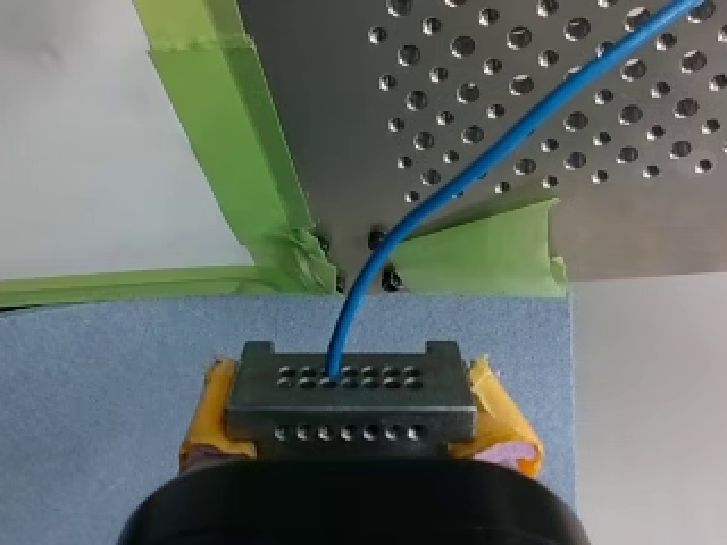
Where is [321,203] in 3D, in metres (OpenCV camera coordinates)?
(-0.020, -0.033, 0.326)

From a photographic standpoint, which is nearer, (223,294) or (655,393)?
(223,294)

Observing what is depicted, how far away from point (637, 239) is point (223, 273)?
21.4 cm

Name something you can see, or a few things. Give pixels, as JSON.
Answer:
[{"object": "blue cable", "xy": [444, 194]}]

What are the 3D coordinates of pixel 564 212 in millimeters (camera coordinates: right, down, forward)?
(91, -27, 316)

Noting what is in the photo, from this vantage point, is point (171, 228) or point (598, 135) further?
point (171, 228)

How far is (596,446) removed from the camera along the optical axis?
0.539m

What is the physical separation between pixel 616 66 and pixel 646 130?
33 mm

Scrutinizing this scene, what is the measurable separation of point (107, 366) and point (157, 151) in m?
0.191

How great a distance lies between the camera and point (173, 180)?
0.327m

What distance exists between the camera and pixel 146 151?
31.5cm

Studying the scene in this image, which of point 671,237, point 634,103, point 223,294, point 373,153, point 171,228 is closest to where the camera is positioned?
point 634,103

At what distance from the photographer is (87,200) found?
0.345 m

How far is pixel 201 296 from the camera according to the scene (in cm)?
40.8

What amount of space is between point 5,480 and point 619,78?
1.630 ft

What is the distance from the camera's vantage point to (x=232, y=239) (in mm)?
356

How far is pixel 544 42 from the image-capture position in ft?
0.837

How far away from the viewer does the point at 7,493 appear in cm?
51.6
